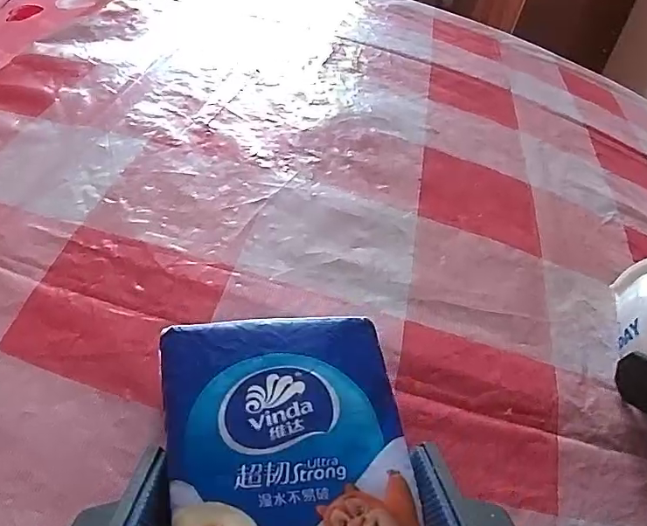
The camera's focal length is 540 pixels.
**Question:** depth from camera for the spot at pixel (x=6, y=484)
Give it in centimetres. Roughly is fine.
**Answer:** 11 cm

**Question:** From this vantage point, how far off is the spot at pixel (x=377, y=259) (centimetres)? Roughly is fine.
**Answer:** 19 cm

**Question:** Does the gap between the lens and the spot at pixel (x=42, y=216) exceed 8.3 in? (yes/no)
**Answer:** No

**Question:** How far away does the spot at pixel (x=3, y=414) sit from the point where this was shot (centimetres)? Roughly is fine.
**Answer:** 12 cm

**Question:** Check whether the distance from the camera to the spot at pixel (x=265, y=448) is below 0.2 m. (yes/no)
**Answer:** Yes

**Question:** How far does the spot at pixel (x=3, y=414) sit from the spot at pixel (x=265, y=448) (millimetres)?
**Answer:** 74 mm

